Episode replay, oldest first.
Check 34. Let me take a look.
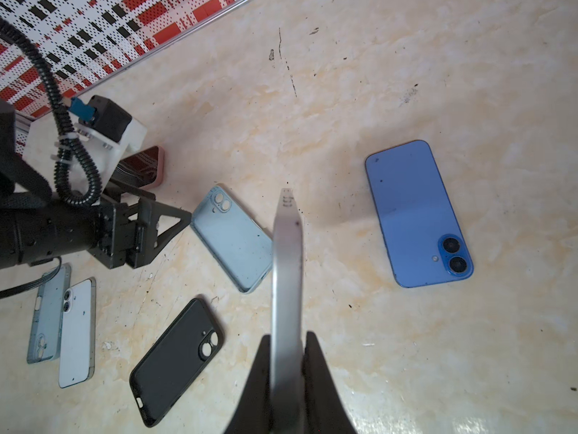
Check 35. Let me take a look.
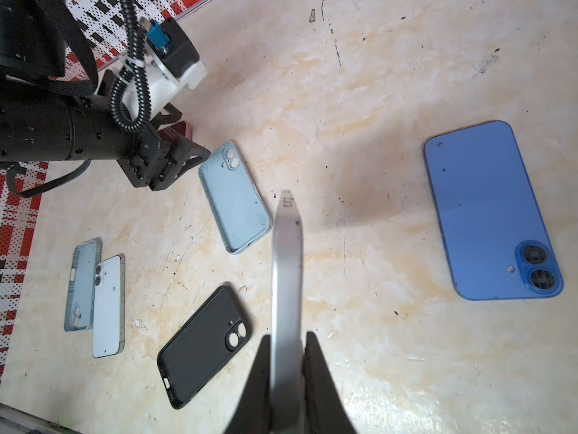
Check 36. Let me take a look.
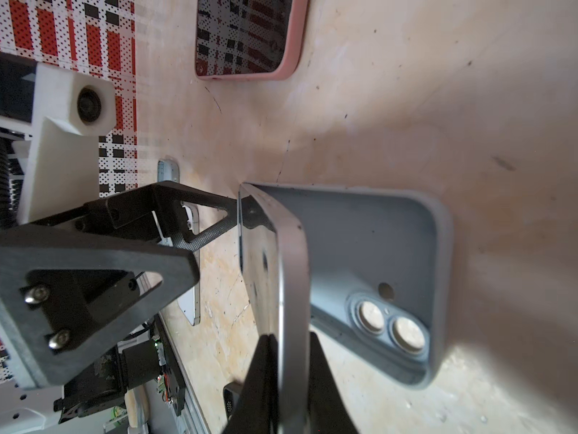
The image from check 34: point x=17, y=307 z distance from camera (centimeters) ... 47.5
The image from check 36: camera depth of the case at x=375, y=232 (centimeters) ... 11.6
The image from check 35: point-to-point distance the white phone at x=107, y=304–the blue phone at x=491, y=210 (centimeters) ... 53.5
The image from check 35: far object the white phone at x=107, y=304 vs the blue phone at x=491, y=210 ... white phone
